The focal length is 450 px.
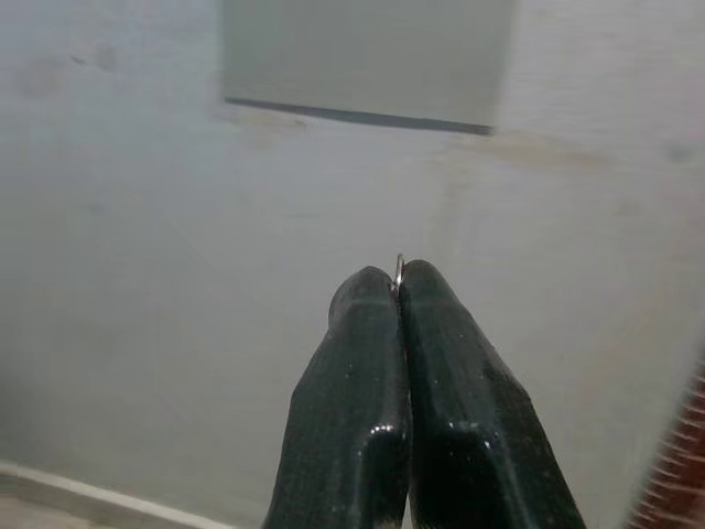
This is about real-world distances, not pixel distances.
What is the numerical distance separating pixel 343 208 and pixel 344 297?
1.402 feet

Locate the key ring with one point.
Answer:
(400, 261)

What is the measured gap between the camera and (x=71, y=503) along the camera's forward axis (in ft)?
2.77

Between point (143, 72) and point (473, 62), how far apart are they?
353 millimetres

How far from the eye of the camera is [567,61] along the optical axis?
410 millimetres

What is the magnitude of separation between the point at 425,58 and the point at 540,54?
0.10 meters

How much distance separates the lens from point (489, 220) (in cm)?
48.0

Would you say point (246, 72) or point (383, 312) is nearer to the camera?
point (383, 312)

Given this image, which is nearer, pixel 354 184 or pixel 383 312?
pixel 383 312

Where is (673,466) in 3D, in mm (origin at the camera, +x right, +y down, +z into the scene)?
(380, 245, 526)

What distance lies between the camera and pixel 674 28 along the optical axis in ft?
1.27

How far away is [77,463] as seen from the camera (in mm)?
809

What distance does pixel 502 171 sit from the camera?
0.46 metres

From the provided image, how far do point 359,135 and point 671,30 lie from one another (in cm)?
29.0

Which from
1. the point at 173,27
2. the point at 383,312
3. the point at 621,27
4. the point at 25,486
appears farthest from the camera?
the point at 25,486

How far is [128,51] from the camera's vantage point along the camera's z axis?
0.49m

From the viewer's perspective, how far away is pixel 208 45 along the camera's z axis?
46.4 cm

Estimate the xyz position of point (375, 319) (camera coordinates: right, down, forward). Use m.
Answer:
(0.004, 0.010, 0.071)
